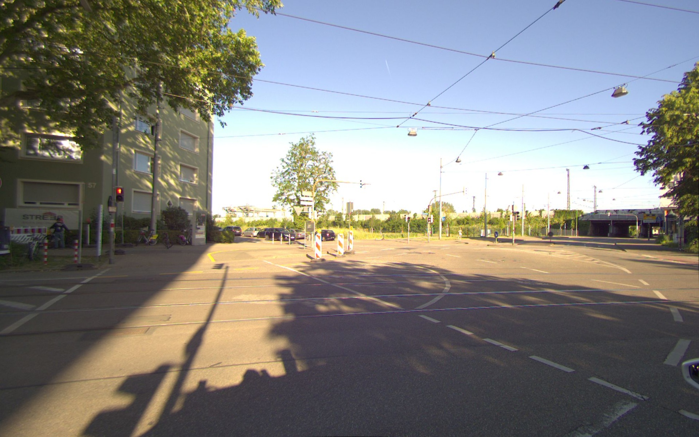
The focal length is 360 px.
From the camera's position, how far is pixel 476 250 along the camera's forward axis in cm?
2057

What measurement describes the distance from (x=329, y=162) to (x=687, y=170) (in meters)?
41.3

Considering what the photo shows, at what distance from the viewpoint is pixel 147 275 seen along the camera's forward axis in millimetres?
10169

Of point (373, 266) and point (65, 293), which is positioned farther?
point (373, 266)

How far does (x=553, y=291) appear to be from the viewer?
8.64 metres

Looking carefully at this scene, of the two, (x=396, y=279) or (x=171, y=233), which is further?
(x=171, y=233)

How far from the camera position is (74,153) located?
2650 cm

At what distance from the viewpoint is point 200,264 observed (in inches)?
546

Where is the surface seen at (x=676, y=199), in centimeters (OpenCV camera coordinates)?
(2780, -180, 3068)

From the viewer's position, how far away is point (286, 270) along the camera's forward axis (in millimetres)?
11596

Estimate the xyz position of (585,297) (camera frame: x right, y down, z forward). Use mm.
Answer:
(5144, 1617, 7916)

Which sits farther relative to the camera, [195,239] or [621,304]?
[195,239]

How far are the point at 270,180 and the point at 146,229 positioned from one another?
122ft

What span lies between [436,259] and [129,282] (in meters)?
11.7

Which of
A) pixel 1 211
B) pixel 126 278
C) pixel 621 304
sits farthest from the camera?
pixel 1 211

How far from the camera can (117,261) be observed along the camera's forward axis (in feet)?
46.2

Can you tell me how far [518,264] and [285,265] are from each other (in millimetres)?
9116

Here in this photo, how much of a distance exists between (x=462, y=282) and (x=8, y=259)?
14.7m

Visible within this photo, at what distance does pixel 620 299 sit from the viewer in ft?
25.6

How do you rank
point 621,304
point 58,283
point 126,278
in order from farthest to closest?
point 126,278 > point 58,283 > point 621,304

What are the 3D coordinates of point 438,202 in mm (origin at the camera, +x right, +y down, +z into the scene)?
(11540, -2418, 48186)

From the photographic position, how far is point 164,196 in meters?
29.9

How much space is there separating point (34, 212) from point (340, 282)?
873 inches
